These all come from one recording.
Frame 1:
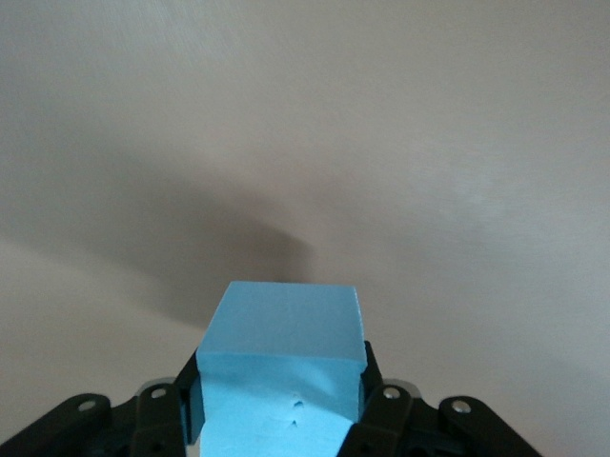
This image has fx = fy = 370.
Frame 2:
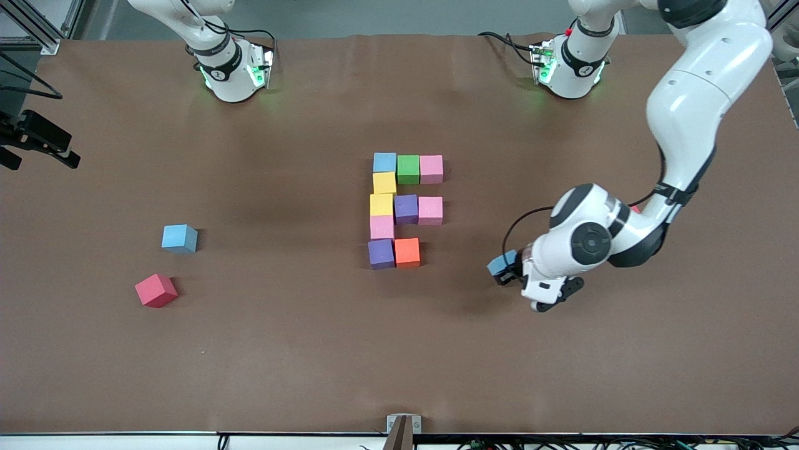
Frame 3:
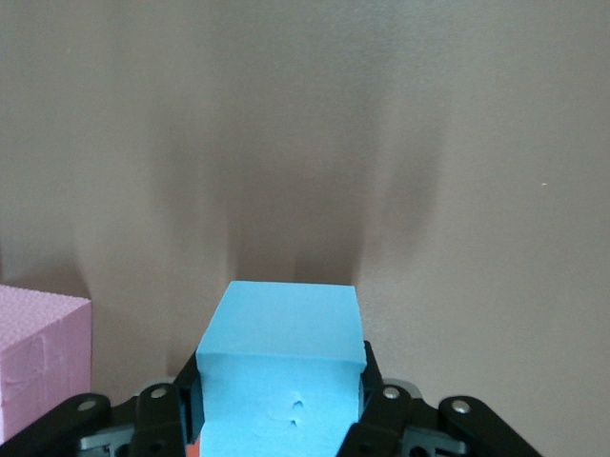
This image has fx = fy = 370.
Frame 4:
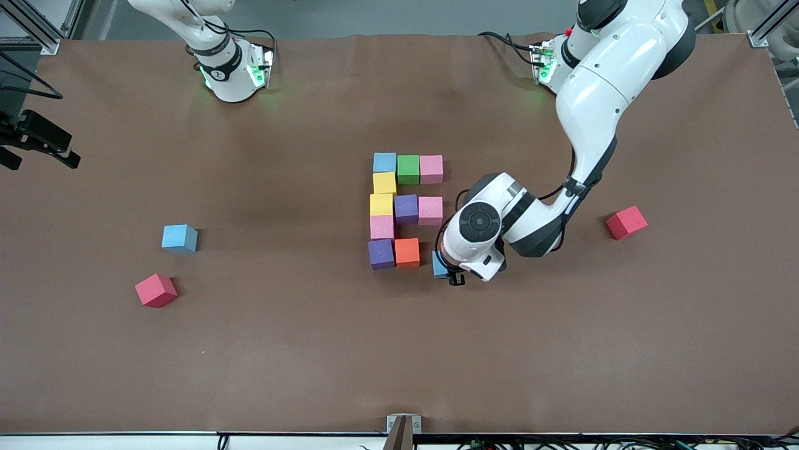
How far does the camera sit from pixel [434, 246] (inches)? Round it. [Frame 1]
~9in
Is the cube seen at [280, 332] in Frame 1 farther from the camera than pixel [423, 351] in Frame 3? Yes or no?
no
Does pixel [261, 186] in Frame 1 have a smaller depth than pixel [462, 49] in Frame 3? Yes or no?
no
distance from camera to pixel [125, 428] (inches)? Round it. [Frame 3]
~4in
